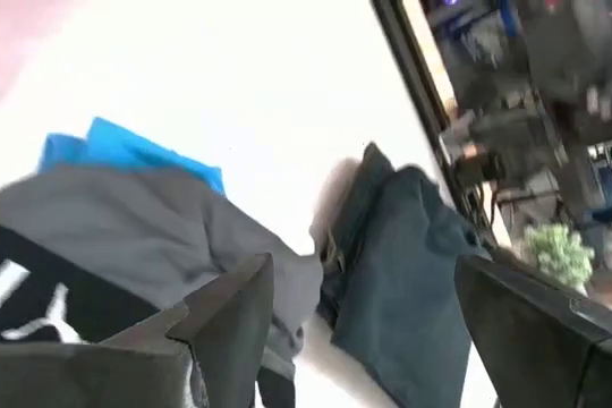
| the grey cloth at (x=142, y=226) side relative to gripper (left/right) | Left. |
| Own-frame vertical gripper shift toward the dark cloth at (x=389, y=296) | Down. |
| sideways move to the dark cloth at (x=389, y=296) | 48 mm to the right. |
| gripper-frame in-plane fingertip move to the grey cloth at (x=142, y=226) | 138 mm to the left, then 40 mm down. |
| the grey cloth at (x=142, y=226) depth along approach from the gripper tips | 130 mm. |
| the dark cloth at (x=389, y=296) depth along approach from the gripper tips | 222 mm. |
